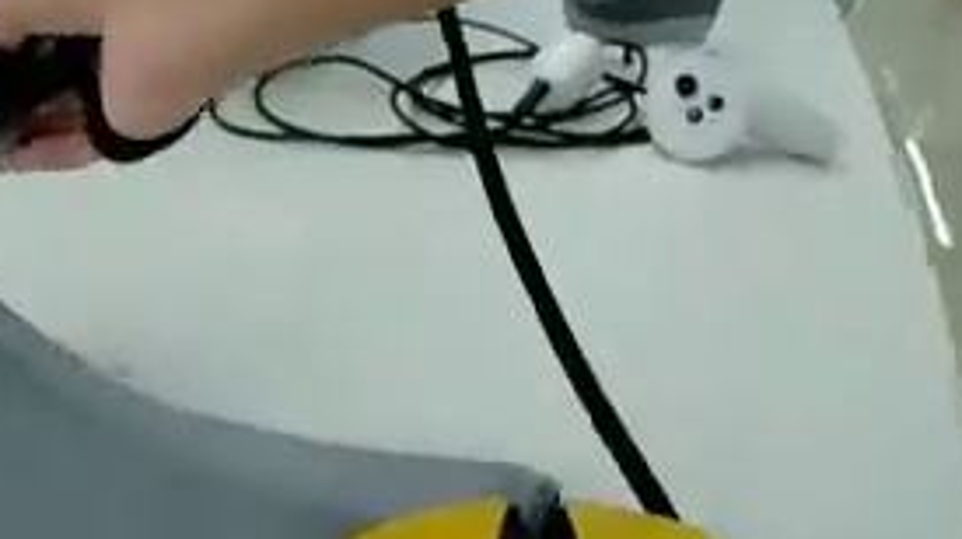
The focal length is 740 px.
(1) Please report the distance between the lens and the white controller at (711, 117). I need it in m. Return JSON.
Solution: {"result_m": 0.454}
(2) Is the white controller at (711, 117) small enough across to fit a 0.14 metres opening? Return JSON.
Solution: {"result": true}
